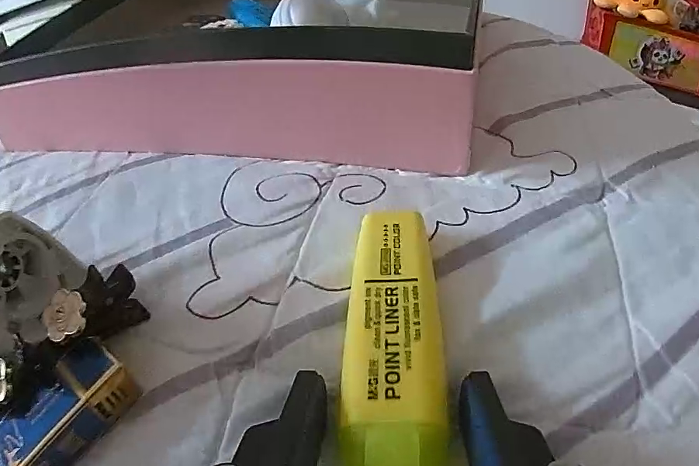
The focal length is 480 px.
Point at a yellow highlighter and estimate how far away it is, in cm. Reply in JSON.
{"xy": [392, 412], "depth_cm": 10.0}
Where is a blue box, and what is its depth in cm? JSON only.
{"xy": [21, 458], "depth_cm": 8.9}
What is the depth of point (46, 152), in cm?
21.0
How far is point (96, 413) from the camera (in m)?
0.107
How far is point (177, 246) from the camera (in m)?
0.158
